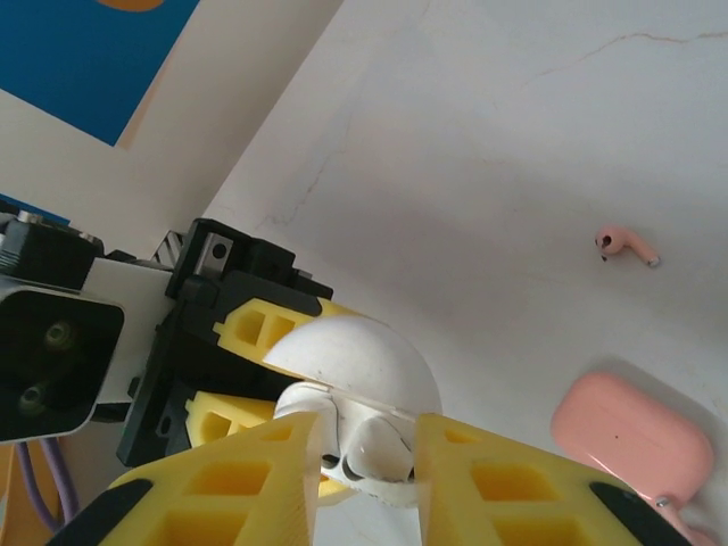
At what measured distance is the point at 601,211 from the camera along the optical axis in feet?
0.832

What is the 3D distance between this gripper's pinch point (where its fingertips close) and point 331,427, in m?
0.011

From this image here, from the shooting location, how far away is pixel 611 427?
195 millimetres

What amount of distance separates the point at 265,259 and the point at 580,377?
17.1 centimetres

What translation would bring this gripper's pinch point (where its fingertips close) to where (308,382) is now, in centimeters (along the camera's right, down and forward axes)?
(-1.4, -0.8, 1.3)

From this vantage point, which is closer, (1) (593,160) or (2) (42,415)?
(2) (42,415)

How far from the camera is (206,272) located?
0.176 m

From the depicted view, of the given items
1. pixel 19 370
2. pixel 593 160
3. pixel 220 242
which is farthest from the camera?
pixel 593 160

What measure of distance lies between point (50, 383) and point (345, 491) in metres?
0.089

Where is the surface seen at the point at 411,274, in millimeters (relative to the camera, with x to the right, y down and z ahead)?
(38, 3, 333)

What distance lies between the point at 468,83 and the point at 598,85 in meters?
0.110

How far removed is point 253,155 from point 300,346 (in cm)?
53.5

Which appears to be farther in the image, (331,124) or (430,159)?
(331,124)

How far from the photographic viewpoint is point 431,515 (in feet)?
0.243

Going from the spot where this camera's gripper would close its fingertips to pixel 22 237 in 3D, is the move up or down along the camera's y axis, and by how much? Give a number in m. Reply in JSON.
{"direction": "up", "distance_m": 0.044}

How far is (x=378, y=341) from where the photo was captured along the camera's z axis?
10.3cm

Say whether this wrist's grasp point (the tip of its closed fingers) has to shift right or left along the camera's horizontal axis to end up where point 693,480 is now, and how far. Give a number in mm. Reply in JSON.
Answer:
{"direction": "right", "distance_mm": 130}

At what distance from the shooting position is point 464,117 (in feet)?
1.161

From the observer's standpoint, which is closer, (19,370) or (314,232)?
(19,370)

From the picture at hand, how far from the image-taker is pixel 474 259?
0.300 meters

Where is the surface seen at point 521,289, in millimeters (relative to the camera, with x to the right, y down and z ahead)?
(98, 11, 270)

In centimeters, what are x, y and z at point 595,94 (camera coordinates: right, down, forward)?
(15.0, -11.2, 28.2)

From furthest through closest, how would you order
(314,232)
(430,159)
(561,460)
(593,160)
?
(314,232) > (430,159) > (593,160) > (561,460)

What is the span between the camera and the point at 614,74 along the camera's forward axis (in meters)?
0.278

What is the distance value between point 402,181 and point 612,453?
252 mm

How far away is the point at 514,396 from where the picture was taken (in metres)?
0.250

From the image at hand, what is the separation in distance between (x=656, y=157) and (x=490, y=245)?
10.3 centimetres
